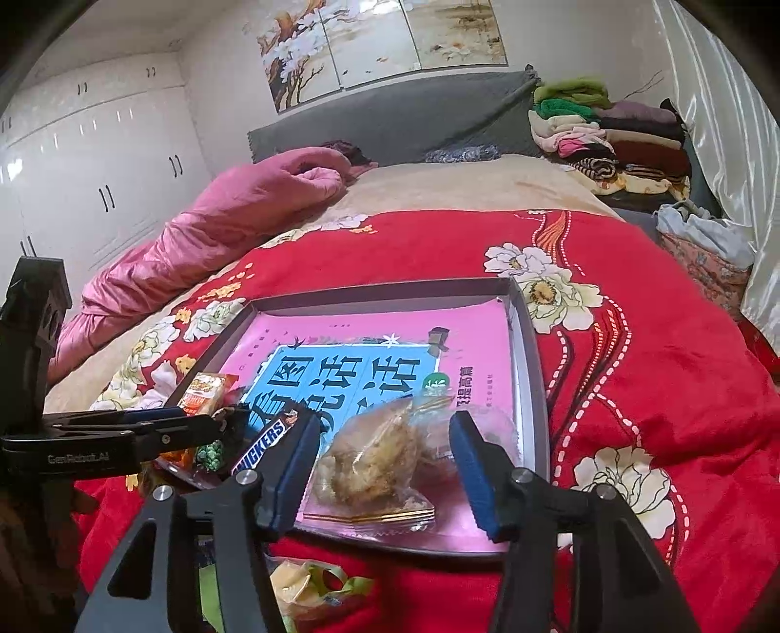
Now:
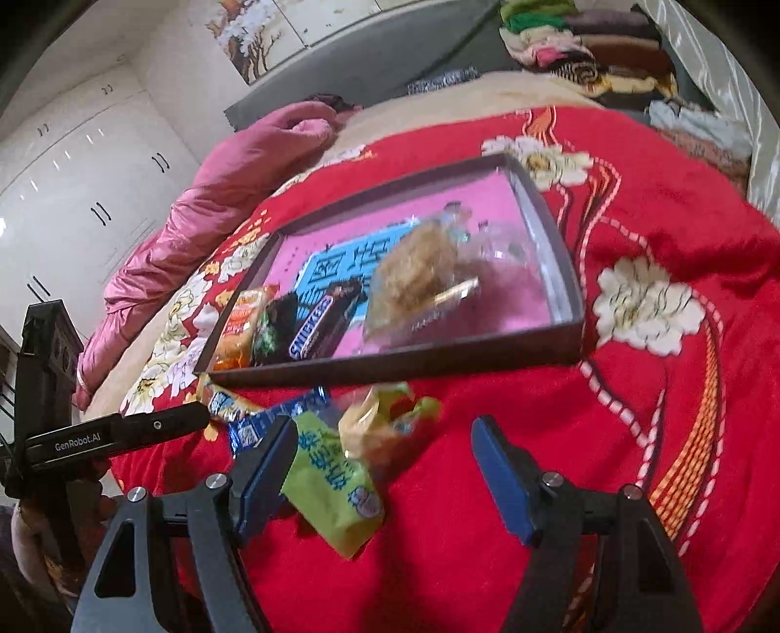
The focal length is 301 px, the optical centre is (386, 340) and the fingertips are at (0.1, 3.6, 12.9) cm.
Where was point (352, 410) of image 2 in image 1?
[285, 569]
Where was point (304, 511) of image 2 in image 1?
out of view
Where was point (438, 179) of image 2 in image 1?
[430, 295]
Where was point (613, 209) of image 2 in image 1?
[614, 379]
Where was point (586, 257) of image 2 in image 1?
[569, 445]
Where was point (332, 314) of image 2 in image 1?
[283, 443]
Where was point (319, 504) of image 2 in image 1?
out of view
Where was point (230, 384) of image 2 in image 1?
[170, 480]
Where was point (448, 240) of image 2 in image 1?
[416, 434]
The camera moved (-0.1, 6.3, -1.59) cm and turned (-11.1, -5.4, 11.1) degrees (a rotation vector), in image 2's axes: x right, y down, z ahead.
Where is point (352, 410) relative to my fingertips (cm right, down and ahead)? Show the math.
Same point in image 1: (285, 569)
Lens distortion: too large to triangulate
Estimated depth: about 15.0 cm
Right of the camera = (x - centre x) * depth / focal length = (352 - 386) * 15.0 / 301 = -1.7 cm
Down from the camera = (y - centre y) * depth / focal length = (410 - 340) * 15.0 / 301 = 3.5 cm
From the fingertips = (right, down, depth) - fingertips = (-1.7, 3.5, 15.0) - (0.1, 3.6, 12.9) = (-1.8, -0.1, 2.1) cm
Is that point where the fingertips would close? no
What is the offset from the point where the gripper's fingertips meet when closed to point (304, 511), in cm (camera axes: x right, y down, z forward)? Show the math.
Same point in image 1: out of view, so can't triangulate
Estimated depth: about 12.4 cm
Right of the camera: about -3.9 cm
Down from the camera: about 8.2 cm
From the fingertips = (right, down, depth) - fingertips = (-3.9, 8.2, 12.4) - (0.1, 3.6, 12.9) = (-4.0, 4.6, -0.5) cm
Is that point where the fingertips would close? no
